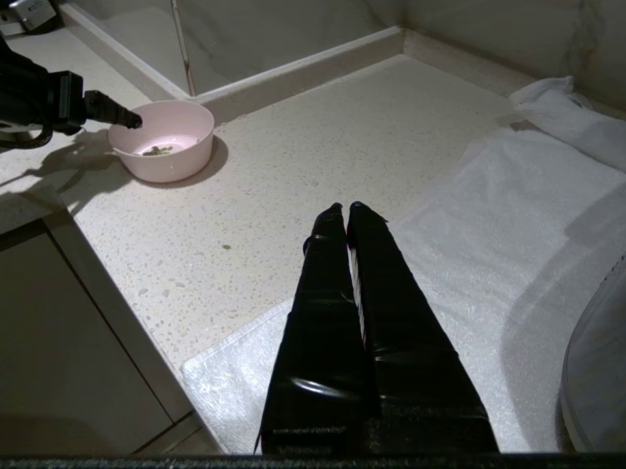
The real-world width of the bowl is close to 119 mm.
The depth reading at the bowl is 540 mm.
